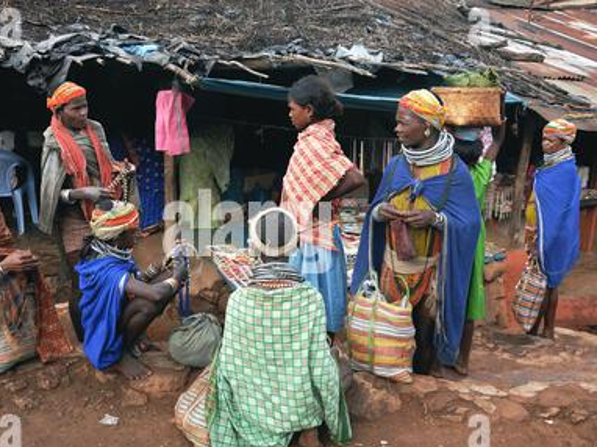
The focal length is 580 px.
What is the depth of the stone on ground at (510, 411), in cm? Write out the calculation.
Opposite edges: (496, 408), (528, 414)
Physical span ≈ 18.2 cm
Span in the image = √((528 − 496)² + (414 − 408)²) = 33 px
Depth = focal length × physical span ÷ span in the image = 580 × 18.2 ÷ 33 = 319.9 cm
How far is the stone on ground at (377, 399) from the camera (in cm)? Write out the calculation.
Opposite edges: (346, 398), (400, 398)
Physical span ≈ 30.3 cm
Span in the image = 400 − 346 = 54 px
Depth = focal length × physical span ÷ span in the image = 580 × 30.3 ÷ 54 = 325.4 cm
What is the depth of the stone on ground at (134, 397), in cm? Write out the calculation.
Opposite edges: (121, 397), (147, 397)
Physical span ≈ 15.3 cm
Span in the image = 147 − 121 = 26 px
Depth = focal length × physical span ÷ span in the image = 580 × 15.3 ÷ 26 = 341.3 cm
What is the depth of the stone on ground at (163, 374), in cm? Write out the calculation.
Opposite edges: (140, 360), (184, 386)
Physical span ≈ 30.8 cm
Span in the image = √((184 − 140)² + (386 − 360)²) = 51 px
Depth = focal length × physical span ÷ span in the image = 580 × 30.8 ÷ 51 = 350.3 cm
